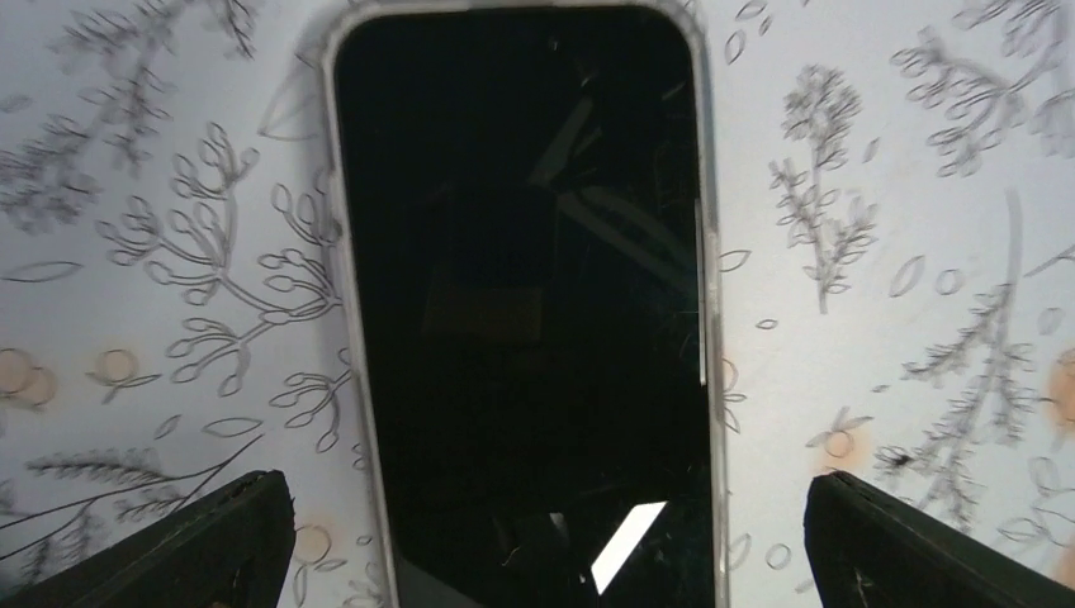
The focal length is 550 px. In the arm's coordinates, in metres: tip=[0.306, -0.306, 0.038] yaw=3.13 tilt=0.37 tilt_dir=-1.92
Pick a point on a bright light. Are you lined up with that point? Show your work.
Bright light: at (643, 513)
Going straight down, the gripper lands at: (537, 457)
Error right in the picture ≈ 0.023 m
Error up in the picture ≈ -0.014 m
Picture right, in the arm's axes = (cos(yaw), sin(yaw)) = (cos(3.13), sin(3.13)) = (-1.000, 0.012)
Picture up, in the arm's axes = (-sin(yaw), cos(yaw)) = (-0.012, -1.000)
Move = error right * picture right + error up * picture up = 0.023 * (-1.000, 0.012) + (-0.014) * (-0.012, -1.000) = (-0.023, 0.014) m
Goal = tip + move = (0.306, -0.306) + (-0.023, 0.014) = (0.283, -0.292) m
Length of the move = sqrt((-0.023)^2 + 0.014^2) = 0.027 m
Lined up (within 0.02 m)? 0.027 >= 0.02, so no
